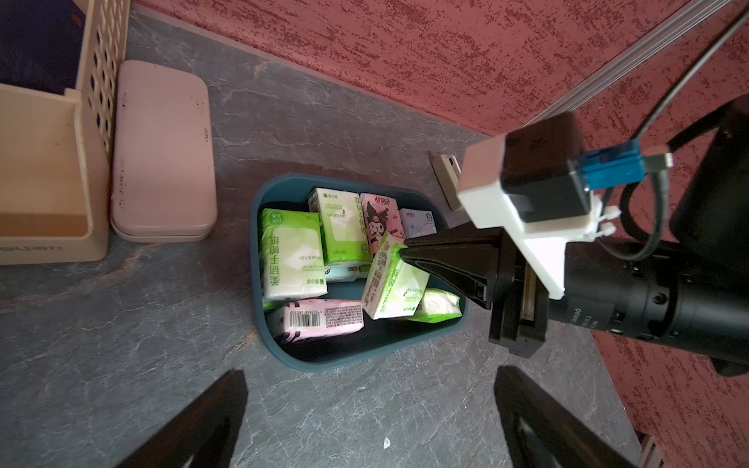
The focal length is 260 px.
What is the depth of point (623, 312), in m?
0.150
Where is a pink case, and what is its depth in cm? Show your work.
Pixel: (162, 161)
Endpoints: (162, 242), (170, 68)
Apparent span = sqrt((170 - 162)^2 + (242 - 68)^2) = 174 px
Actual span: about 16.3 cm
Distance = focal length * actual span / apparent span = 260 * 16.3 / 174 = 24.4 cm
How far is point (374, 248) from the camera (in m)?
0.277
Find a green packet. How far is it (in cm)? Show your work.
Pixel: (290, 241)
Endpoints: (287, 210), (295, 298)
Apparent span = sqrt((295 - 287)^2 + (298 - 210)^2) = 88 px
Actual span: about 7.3 cm
Distance = focal length * actual span / apparent span = 260 * 7.3 / 88 = 21.6 cm
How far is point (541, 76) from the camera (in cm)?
59.8
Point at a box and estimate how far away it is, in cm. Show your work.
Pixel: (396, 281)
Endpoints: (369, 271), (424, 291)
Apparent span = sqrt((424 - 369)^2 + (291 - 271)^2) = 59 px
Actual span: about 5.4 cm
Distance = focal length * actual span / apparent span = 260 * 5.4 / 59 = 23.8 cm
